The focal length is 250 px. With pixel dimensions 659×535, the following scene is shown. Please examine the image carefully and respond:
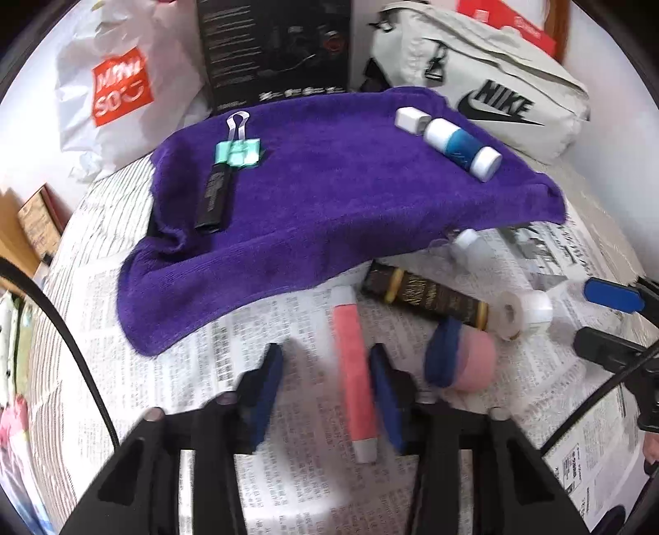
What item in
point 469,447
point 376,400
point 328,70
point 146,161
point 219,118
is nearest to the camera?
point 469,447

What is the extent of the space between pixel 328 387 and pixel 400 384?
0.145ft

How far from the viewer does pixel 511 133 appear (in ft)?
0.808

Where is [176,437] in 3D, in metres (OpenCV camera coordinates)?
(-0.049, 0.049, 0.061)

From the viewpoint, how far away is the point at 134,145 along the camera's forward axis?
0.221 meters

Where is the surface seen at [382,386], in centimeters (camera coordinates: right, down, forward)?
(2.2, 3.9, 9.0)

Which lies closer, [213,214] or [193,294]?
[193,294]

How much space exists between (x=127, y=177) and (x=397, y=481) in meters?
0.396

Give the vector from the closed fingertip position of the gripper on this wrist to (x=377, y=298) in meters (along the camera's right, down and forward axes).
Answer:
(0.030, -0.027, 0.012)

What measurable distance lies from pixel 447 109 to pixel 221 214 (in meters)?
0.295

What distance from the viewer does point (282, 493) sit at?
8.7 cm

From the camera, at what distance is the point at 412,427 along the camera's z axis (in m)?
0.067

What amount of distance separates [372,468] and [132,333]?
0.146 metres

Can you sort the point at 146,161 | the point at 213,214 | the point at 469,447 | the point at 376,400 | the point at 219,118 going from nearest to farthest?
the point at 469,447 < the point at 376,400 < the point at 213,214 < the point at 219,118 < the point at 146,161

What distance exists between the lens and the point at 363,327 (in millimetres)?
134

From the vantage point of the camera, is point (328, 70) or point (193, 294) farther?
point (328, 70)

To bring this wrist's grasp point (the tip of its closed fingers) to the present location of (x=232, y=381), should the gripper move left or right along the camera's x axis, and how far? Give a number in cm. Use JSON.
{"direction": "left", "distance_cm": 4.8}

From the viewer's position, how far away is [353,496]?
0.281ft

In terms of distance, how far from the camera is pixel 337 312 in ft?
0.401

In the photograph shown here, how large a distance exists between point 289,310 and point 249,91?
335 mm

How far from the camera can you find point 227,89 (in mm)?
259

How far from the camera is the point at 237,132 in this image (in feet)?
0.631

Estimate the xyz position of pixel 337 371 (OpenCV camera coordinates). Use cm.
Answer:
(0.6, 4.3, 12.2)

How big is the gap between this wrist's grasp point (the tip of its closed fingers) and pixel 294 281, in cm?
4.1

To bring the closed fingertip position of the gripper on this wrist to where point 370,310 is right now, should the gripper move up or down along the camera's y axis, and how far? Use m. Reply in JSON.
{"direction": "up", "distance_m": 0.021}

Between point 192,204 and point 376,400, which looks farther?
point 192,204

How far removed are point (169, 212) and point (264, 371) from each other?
0.428 ft
